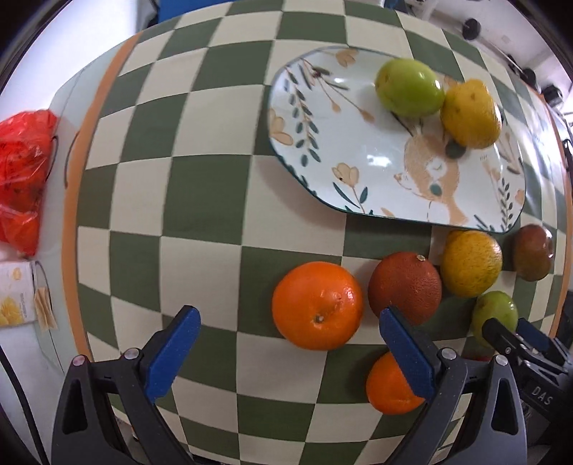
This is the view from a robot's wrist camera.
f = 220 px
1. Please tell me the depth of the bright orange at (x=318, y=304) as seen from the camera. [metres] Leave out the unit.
0.123
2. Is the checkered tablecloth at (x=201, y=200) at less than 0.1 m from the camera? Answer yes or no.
No
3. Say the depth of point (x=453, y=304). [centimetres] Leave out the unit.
16.1
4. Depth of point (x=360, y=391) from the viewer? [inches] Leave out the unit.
6.7
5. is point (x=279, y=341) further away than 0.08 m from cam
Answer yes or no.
Yes
